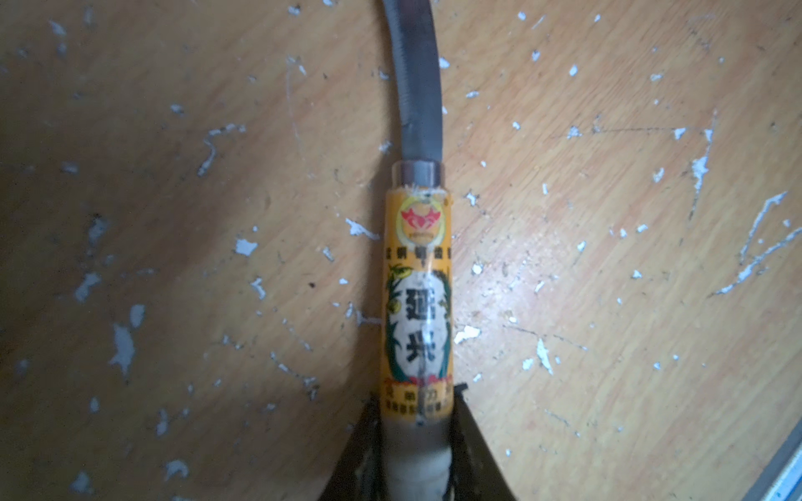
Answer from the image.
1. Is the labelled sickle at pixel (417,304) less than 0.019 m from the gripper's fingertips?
No.
